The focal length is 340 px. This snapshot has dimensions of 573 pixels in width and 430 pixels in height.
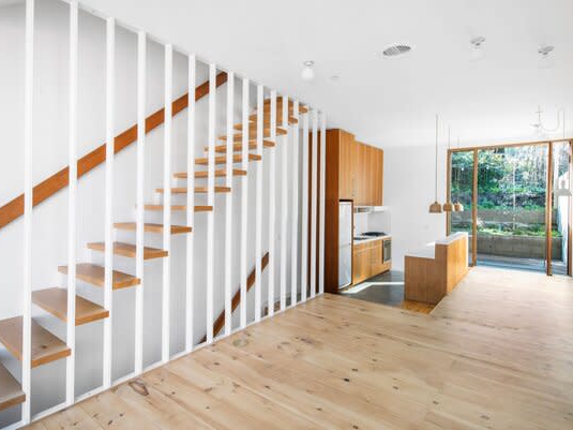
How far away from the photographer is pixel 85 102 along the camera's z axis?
2.84 m

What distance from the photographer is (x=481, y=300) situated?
466 centimetres

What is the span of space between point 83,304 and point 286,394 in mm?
1550

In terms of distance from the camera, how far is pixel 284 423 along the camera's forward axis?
194cm

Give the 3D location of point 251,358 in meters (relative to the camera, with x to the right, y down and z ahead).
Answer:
(-0.28, 1.15, 2.70)

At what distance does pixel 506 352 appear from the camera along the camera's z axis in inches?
117

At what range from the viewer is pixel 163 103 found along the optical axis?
3439mm

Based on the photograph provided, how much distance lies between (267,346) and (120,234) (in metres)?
1.70

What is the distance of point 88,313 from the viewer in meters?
2.12

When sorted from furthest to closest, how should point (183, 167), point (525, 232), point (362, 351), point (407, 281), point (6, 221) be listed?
point (525, 232) > point (407, 281) > point (183, 167) > point (362, 351) > point (6, 221)

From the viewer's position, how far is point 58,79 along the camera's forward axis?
105 inches

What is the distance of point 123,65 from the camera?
3088 millimetres

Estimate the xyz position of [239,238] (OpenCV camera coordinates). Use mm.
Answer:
(-626, 312, 4463)

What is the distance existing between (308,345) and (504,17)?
9.31 ft

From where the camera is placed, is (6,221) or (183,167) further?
(183,167)

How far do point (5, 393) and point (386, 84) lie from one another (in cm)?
397

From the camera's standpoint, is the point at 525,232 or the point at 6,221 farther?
the point at 525,232

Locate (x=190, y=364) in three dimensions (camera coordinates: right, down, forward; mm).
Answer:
(-742, 1144, 2580)

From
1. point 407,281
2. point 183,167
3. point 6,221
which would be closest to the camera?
point 6,221

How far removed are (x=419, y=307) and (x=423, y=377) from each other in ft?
8.69

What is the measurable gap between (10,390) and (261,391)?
147 cm

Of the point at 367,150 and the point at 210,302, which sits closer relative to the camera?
the point at 210,302

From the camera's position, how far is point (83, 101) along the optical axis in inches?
111
